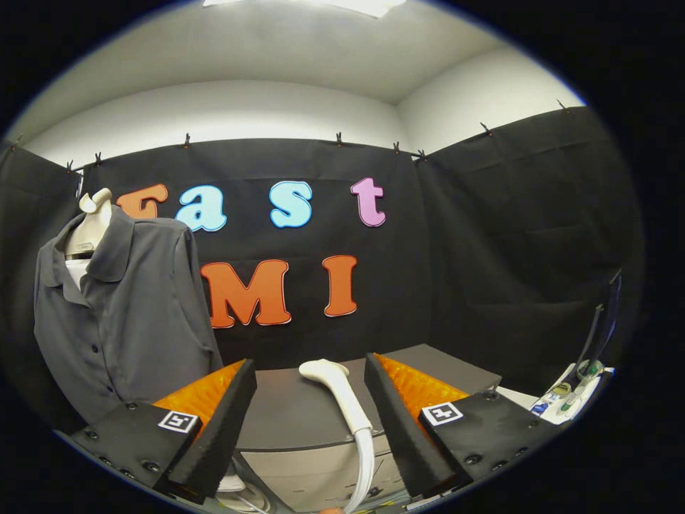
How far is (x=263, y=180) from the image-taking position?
1022mm

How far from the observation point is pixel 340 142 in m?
1.239

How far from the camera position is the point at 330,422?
0.306 m

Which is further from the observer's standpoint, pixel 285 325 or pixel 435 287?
pixel 435 287

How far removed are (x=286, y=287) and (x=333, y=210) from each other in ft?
1.668

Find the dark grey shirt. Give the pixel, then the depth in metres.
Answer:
(123, 314), 0.233 metres

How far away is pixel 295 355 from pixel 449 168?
147.4 centimetres

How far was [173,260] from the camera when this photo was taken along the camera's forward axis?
300mm

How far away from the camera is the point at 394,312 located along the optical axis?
130.2cm

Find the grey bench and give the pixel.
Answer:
(287, 414)

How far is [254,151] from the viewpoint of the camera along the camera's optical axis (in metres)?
1.014

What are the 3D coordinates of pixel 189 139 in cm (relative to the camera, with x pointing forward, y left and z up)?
(86.5, 78.6, 74.5)

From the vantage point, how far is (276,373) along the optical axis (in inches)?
20.10

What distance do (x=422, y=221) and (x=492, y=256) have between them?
1.751ft

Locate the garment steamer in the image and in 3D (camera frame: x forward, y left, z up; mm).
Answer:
(337, 392), at (360, -2, -292)

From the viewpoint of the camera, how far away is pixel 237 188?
96.1cm

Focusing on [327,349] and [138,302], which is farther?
[327,349]

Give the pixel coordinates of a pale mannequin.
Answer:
[91,221]

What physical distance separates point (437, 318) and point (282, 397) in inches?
47.12

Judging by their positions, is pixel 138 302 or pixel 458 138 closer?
pixel 138 302

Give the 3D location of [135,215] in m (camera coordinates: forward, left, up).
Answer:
(0.679, 0.895, 0.224)
